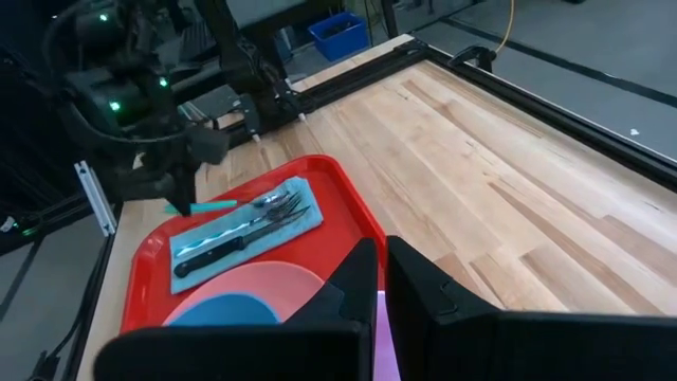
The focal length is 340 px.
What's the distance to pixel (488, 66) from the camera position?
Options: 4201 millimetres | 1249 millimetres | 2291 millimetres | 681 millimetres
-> 681 millimetres
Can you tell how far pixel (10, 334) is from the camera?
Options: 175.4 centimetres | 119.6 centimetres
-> 175.4 centimetres
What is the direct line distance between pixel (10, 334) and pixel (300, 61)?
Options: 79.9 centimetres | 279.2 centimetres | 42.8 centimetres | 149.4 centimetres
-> 279.2 centimetres
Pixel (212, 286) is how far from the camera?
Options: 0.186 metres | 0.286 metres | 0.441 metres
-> 0.441 metres
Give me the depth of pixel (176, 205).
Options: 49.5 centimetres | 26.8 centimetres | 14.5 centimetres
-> 49.5 centimetres
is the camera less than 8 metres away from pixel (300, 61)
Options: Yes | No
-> Yes
